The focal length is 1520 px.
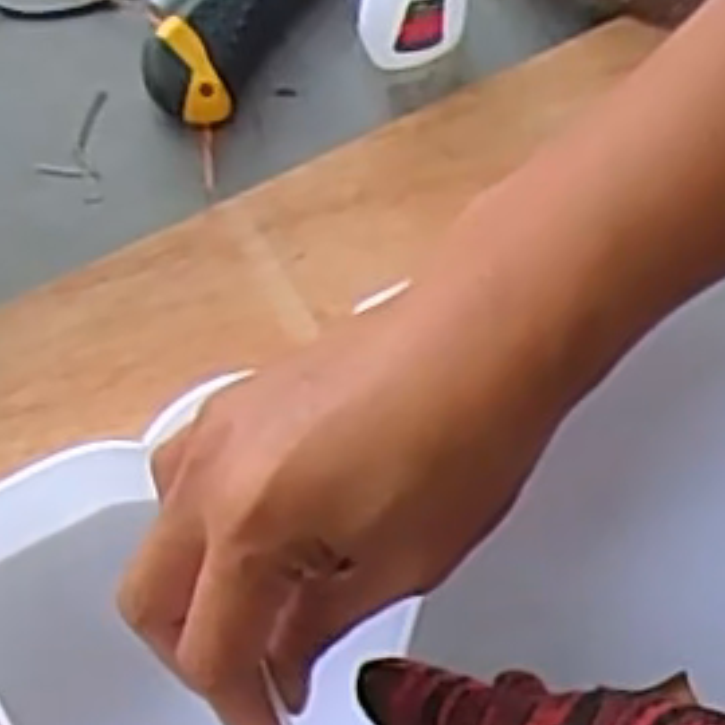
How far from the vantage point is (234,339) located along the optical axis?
0.572 m

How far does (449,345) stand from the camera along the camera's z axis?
39.1 cm

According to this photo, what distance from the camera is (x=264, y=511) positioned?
0.378 meters

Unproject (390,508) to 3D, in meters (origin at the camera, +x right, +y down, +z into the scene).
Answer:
(0.007, 0.037, 0.385)

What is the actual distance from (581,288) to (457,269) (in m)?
0.037

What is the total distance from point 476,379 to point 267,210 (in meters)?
0.229

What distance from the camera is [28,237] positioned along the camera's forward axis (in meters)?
0.603

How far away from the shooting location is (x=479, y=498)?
0.397 metres

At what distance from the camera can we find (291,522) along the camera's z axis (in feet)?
1.247

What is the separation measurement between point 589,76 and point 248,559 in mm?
321

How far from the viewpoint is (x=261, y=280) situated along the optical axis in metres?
0.584

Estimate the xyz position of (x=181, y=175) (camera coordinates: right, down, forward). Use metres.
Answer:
(-0.073, -0.074, 0.619)

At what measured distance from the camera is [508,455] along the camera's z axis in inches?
15.49

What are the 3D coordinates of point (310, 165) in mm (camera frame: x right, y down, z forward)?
(-21, -76, 604)

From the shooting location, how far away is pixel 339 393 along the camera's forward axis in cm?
39.9
